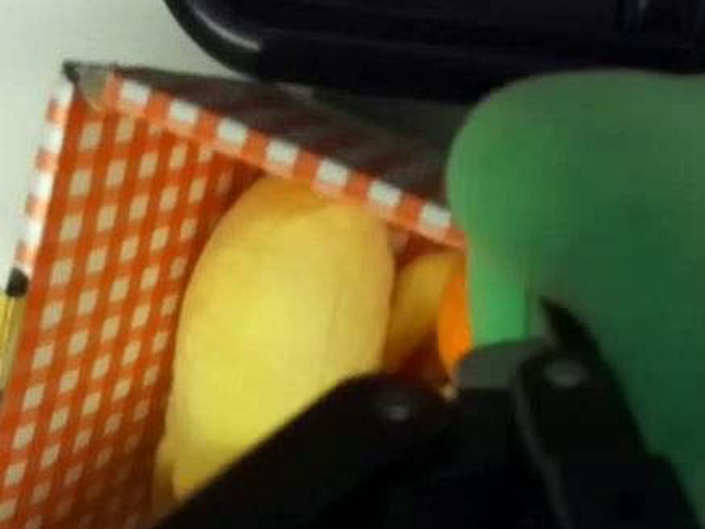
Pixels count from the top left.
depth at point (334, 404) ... 12.3 centimetres
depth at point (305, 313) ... 28.8 centimetres
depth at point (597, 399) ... 12.2 centimetres
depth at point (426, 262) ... 30.0 centimetres
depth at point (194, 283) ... 30.3 centimetres
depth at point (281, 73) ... 29.6 centimetres
